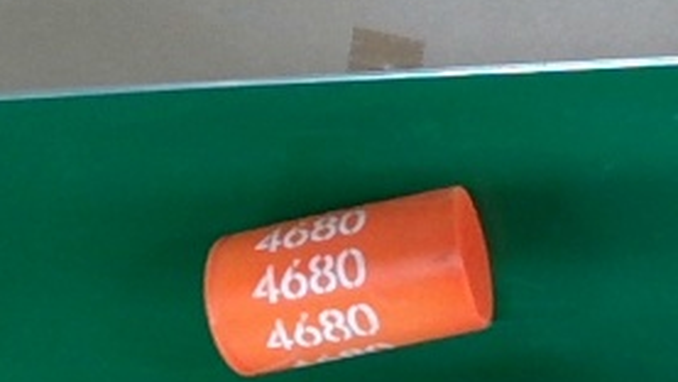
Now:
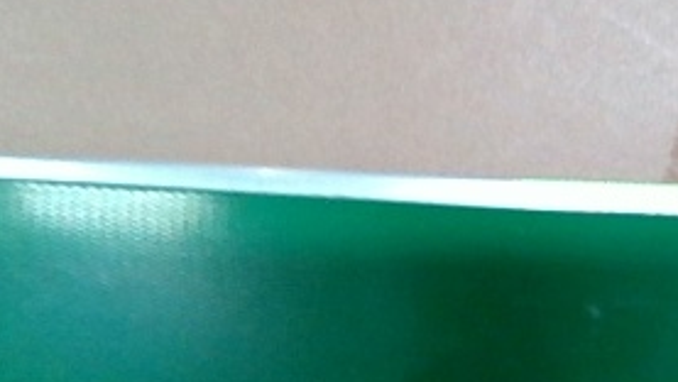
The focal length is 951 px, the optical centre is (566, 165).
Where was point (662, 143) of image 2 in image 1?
[344, 47]
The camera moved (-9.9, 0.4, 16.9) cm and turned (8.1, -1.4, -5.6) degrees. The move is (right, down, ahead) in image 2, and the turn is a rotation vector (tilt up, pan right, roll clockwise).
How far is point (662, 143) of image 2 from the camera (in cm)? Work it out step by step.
Match in image 1: (344, 47)
Lens distortion: small
With the camera's turn undone = (344, 47) rotated by (-8.1, 1.4, 5.6) degrees = (376, 162)
Parallax in x = 376 - 662 = -286 px
Pixels from centre = 376 - 566 = -190 px
Depth = (focal length * move right - pixels from centre * move ahead) / parallax = (951 * (-9.9) - (-190) * 16.9) / (-286) = (-9414.9 - (-3211)) / (-286) = -6203.9 / (-286) = 21.7 cm
